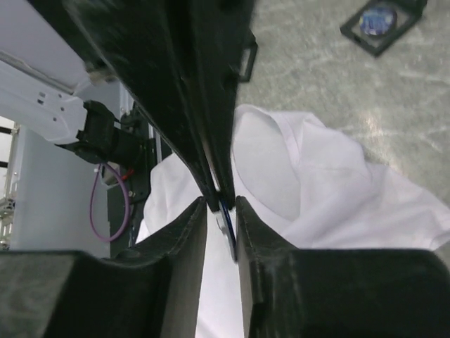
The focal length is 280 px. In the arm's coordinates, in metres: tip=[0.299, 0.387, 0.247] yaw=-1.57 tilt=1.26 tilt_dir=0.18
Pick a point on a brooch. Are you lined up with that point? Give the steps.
Brooch: at (228, 220)
Where the gripper would land if it went straight down: (220, 201)
Error right in the picture ≈ 0.003 m
Error up in the picture ≈ -0.009 m
Picture right, in the arm's axes = (cos(yaw), sin(yaw)) = (cos(-1.57), sin(-1.57)) = (0.001, -1.000)
Picture up, in the arm's axes = (-sin(yaw), cos(yaw)) = (1.000, 0.001)
Move = error right × picture right + error up × picture up = 0.003 × (0.001, -1.000) + (-0.009) × (1.000, 0.001) = (-0.009, -0.003) m
Goal = tip + move = (0.299, 0.387) + (-0.009, -0.003) = (0.290, 0.384) m
Distance to move = √((-0.009)² + (-0.003)²) = 0.009 m
Lined up (within 0.02 m)? 0.009 < 0.02, so yes
